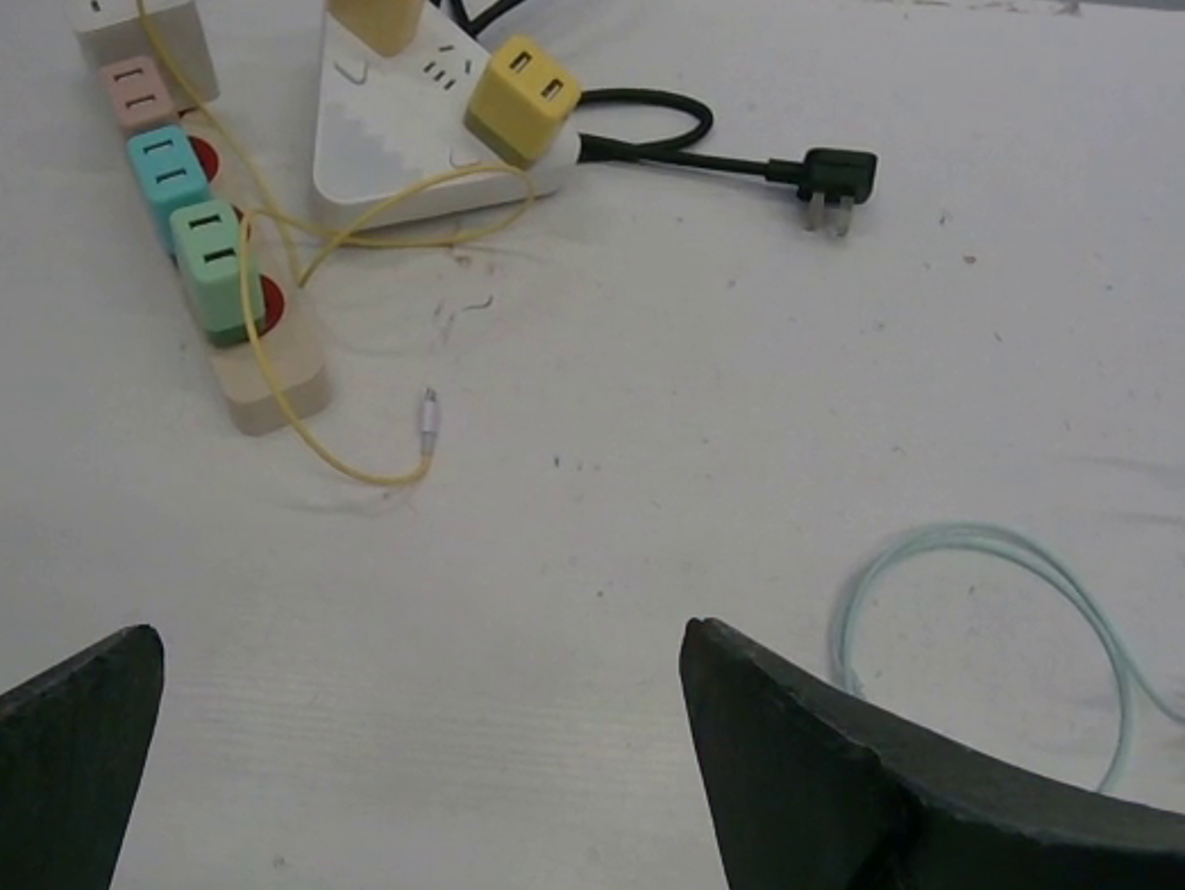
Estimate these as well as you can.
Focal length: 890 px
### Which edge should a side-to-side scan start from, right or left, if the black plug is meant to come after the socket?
left

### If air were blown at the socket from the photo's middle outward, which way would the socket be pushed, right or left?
left

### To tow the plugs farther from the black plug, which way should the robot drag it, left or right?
left

